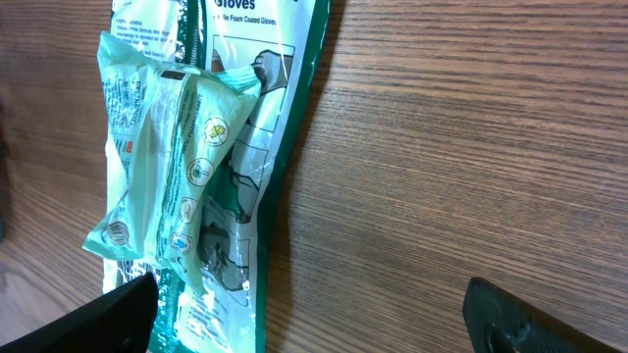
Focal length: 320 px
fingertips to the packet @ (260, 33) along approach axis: 84 mm
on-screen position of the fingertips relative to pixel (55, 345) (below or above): above
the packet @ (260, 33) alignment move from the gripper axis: 23 mm to the left; 70 mm up
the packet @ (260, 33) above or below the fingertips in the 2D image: above
